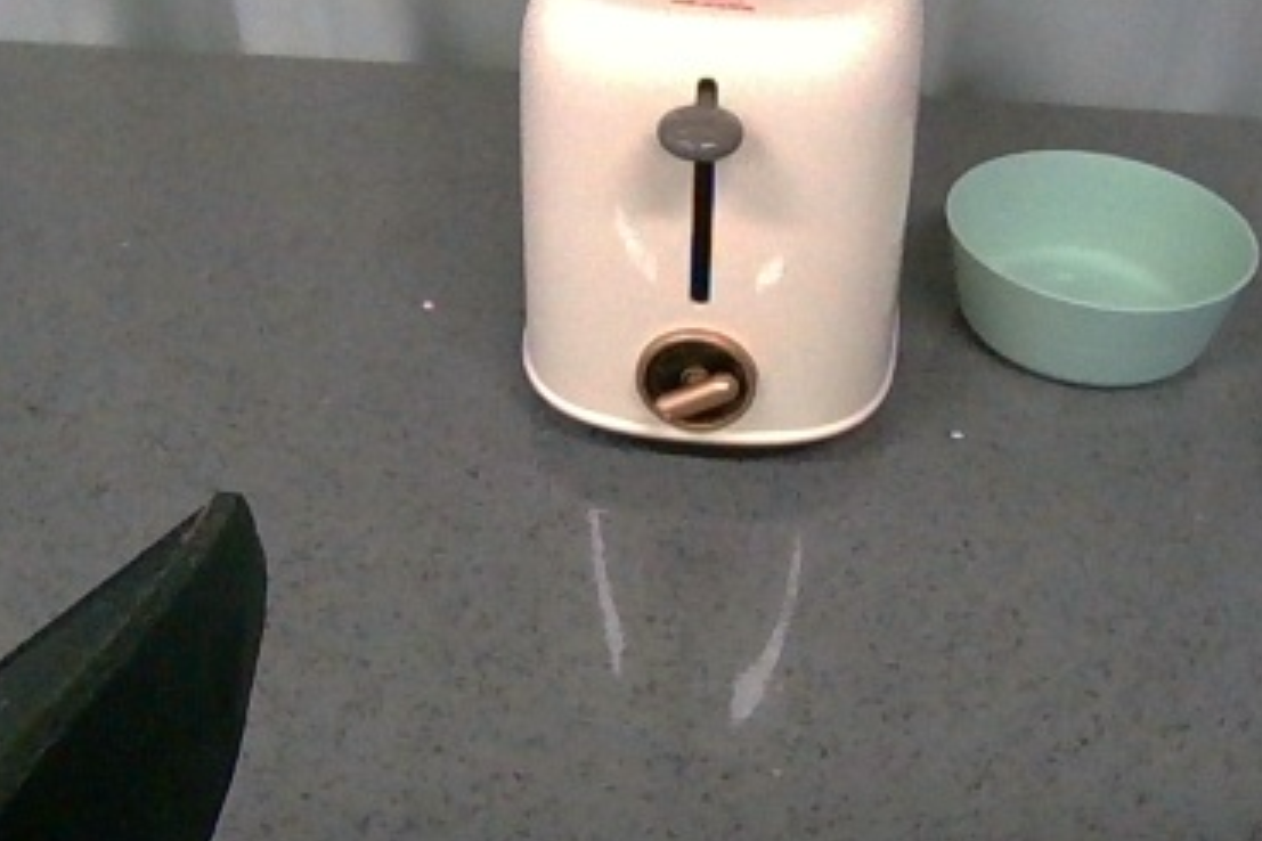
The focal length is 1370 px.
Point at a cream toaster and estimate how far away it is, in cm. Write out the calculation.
Pixel: (716, 111)
Edges: (520, 130), (910, 149)
Apparent size = √((910 - 520)² + (149 - 130)²) = 390 px
Physical size ≈ 12.0 cm
Distance = focal length × physical size / apparent size = 1370 × 12.0 / 390 = 42.2 cm
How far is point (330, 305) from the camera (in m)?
0.56
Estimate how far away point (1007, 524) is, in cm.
45.2
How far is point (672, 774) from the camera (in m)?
0.36
